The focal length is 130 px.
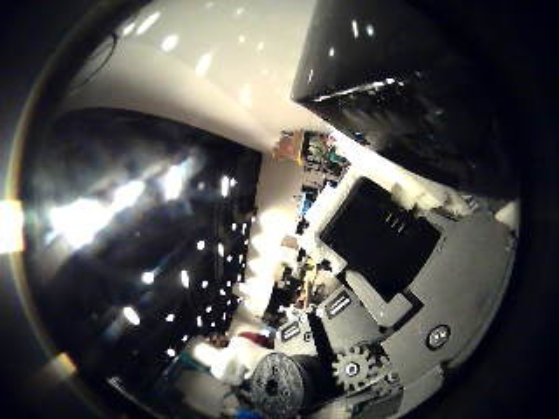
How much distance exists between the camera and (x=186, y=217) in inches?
120.55

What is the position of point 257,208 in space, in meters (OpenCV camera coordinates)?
(-0.989, 0.103, 6.389)

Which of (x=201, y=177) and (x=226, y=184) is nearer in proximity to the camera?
(x=201, y=177)

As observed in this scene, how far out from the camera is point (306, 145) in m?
2.06

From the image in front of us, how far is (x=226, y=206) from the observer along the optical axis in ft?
15.06

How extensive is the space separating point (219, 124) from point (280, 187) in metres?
3.97

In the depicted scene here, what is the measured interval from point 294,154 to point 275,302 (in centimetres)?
246.7

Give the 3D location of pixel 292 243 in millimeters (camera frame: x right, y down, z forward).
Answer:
(636, 1600, 5532)

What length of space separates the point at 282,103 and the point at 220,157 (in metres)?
3.18

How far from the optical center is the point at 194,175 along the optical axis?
3.06m

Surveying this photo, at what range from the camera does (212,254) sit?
4367 millimetres

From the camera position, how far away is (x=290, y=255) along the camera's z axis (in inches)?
223.22

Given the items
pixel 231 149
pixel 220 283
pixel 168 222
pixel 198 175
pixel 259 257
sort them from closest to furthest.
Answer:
1. pixel 168 222
2. pixel 198 175
3. pixel 231 149
4. pixel 220 283
5. pixel 259 257

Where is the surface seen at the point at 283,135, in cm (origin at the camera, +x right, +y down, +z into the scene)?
(10.9, -129.9, 221.0)

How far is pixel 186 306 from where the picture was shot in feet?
10.29

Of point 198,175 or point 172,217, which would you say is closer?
point 172,217

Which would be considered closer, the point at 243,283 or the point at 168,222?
the point at 168,222

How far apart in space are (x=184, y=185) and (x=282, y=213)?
4071 millimetres

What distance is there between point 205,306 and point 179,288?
198.5 cm

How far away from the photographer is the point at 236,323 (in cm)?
571.2

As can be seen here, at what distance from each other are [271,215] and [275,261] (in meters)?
2.17

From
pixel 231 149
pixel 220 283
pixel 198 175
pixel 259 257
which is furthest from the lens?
pixel 259 257

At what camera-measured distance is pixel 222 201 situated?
4.36m
